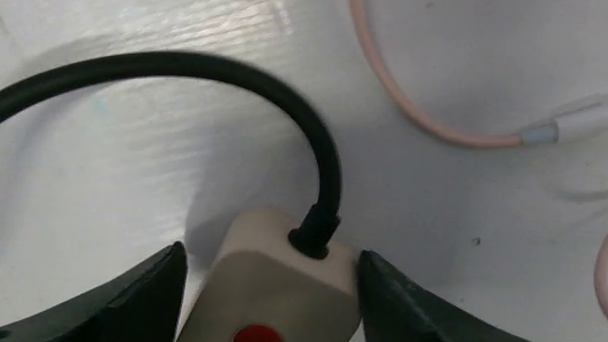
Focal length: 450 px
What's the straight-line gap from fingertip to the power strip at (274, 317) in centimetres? 2.3 centimetres
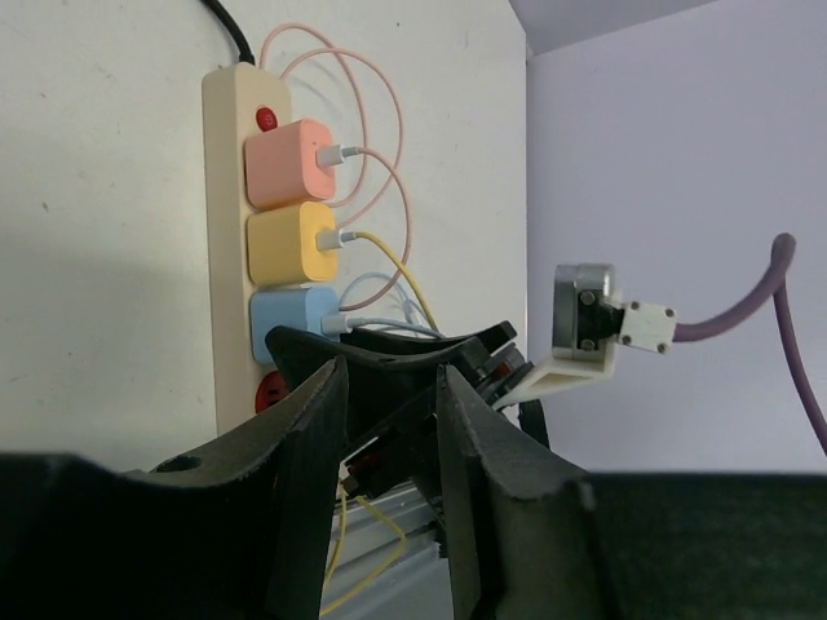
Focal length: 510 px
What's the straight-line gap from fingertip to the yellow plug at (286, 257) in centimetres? 14.5 centimetres
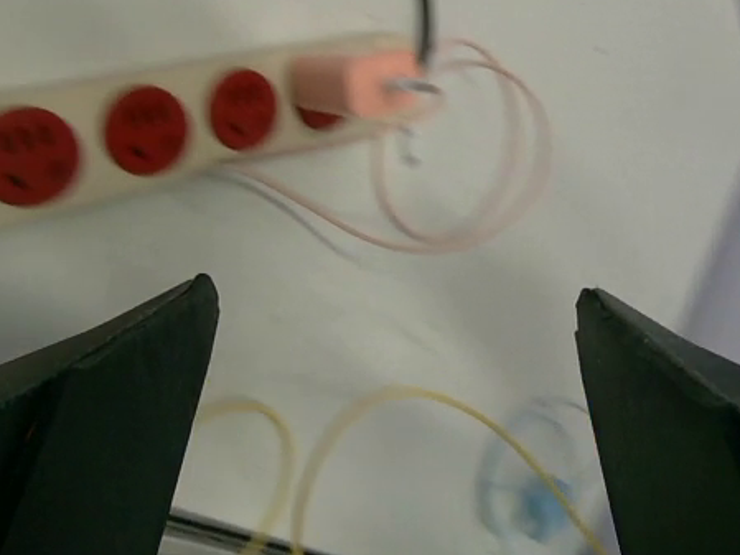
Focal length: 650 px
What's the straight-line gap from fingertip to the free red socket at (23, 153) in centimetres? 16.5 centimetres
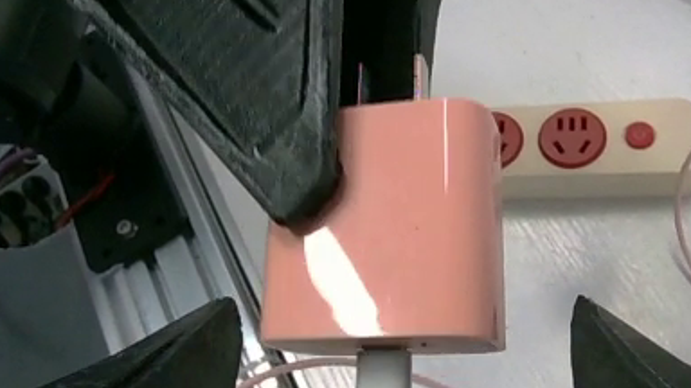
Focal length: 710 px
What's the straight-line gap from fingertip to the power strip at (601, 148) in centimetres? 25.8 centimetres
